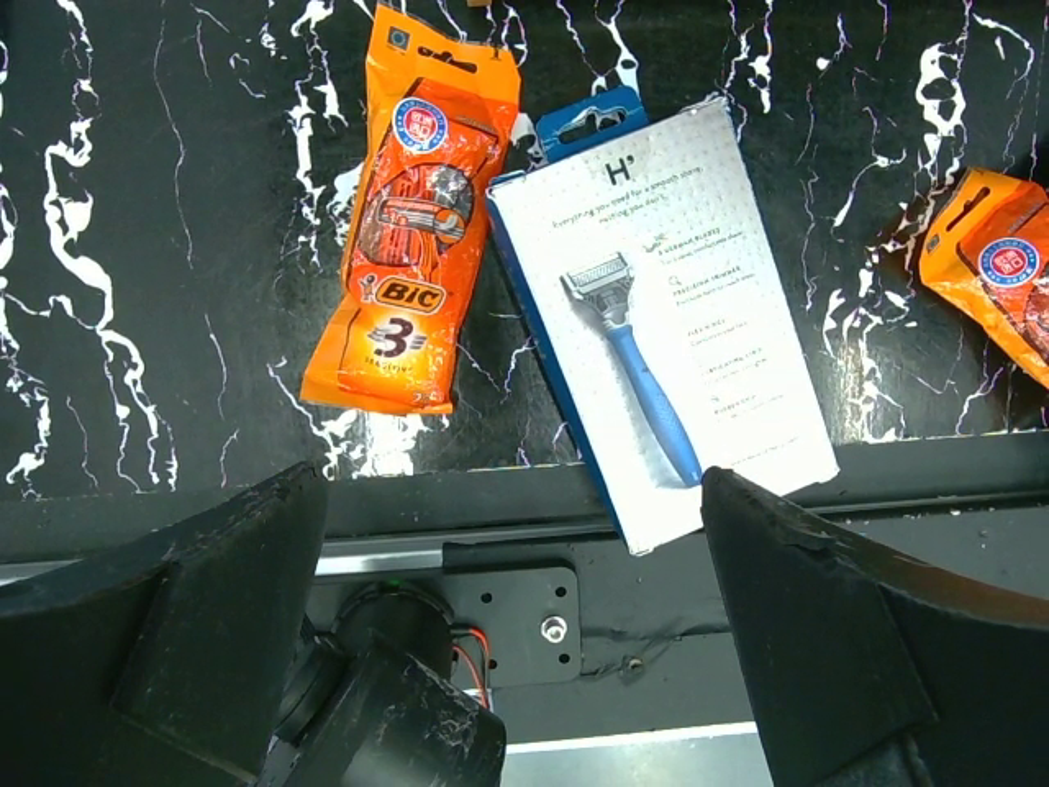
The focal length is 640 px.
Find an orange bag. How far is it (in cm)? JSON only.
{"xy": [443, 94], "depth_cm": 29.1}
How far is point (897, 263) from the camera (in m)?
0.33
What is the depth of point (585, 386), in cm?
29.9
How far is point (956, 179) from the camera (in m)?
0.33
